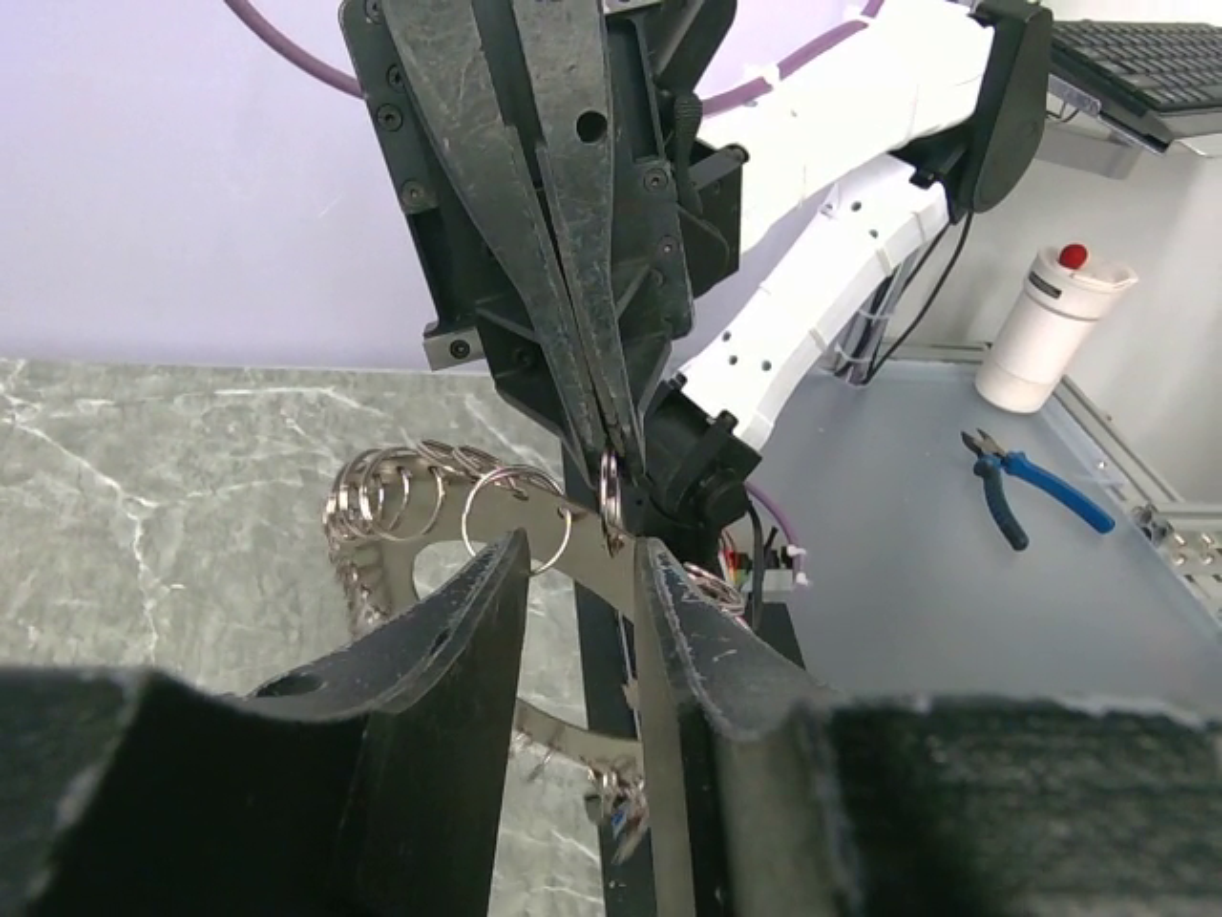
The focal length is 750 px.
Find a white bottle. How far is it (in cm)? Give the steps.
Position in the image: (1054, 321)
Edge pixels: (987, 401), (1090, 264)
Size in the image = √((1090 - 987)² + (401 - 264)²) = 171 px
True size ≈ 16.6 cm
Distance from the camera = focal length · true size / size in the image = 750 · 16.6 / 171 = 72.8 cm
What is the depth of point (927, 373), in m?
0.841
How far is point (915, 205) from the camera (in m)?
0.437
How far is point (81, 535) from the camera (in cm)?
53.6
